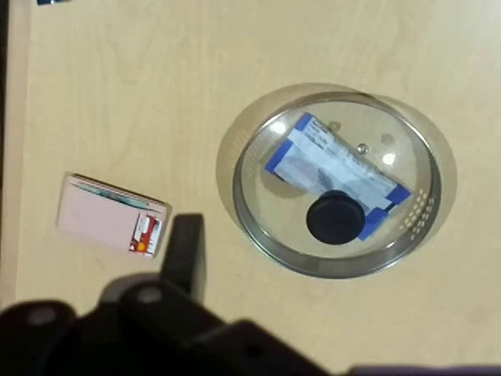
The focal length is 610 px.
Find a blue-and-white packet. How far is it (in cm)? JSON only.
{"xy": [334, 165], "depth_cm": 59.9}
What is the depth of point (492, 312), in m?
0.682
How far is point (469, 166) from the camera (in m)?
0.603
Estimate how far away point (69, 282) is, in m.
0.726
